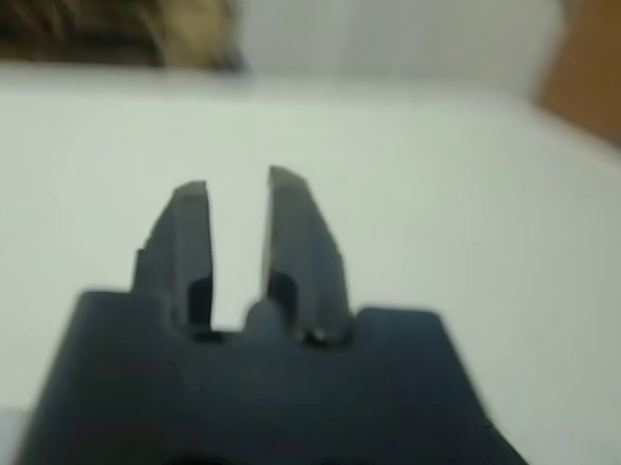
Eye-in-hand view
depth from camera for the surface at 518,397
22.8 cm

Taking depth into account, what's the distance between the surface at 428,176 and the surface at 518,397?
18.2 cm

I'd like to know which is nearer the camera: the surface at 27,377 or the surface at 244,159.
the surface at 27,377

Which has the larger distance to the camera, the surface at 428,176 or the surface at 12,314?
the surface at 428,176

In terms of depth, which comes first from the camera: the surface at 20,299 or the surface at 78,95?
the surface at 20,299

